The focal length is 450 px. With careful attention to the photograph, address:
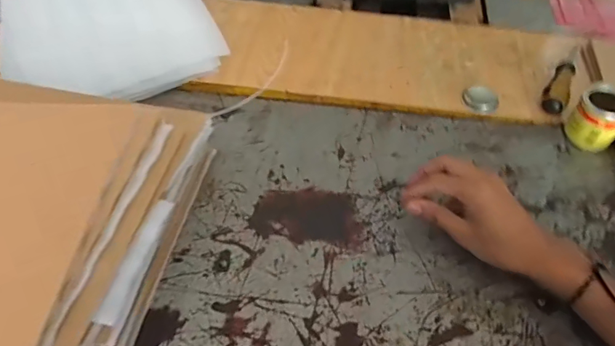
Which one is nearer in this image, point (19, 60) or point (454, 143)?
point (454, 143)

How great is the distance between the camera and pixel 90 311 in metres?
0.345

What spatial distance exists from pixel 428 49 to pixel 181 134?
38.2cm

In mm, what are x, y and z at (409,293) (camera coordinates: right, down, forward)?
(96, 111, 417)

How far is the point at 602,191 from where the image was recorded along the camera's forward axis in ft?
1.594

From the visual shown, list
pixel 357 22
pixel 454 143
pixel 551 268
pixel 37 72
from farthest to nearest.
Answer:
pixel 357 22 > pixel 37 72 > pixel 454 143 > pixel 551 268

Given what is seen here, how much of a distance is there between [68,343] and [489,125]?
48.2 cm

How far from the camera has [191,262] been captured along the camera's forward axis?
0.449 metres

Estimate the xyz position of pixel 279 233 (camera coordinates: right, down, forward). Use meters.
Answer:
(-0.027, 0.060, 0.466)

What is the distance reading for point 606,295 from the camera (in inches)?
13.65

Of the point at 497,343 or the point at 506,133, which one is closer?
the point at 497,343

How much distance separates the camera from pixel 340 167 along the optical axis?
1.700 feet

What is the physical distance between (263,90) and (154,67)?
0.499ft

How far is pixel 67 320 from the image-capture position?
33.2 cm

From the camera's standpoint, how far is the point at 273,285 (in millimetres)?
430

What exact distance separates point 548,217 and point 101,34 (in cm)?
60.7

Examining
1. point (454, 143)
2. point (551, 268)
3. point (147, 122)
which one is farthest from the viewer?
point (454, 143)

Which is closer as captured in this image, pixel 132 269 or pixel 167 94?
pixel 132 269

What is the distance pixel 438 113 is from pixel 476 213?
209mm

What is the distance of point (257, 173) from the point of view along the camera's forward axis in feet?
1.699

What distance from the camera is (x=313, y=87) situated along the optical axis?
0.605m

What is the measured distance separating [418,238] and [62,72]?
48.9 cm

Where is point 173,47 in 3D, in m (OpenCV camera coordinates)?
(-0.178, -0.170, 0.626)
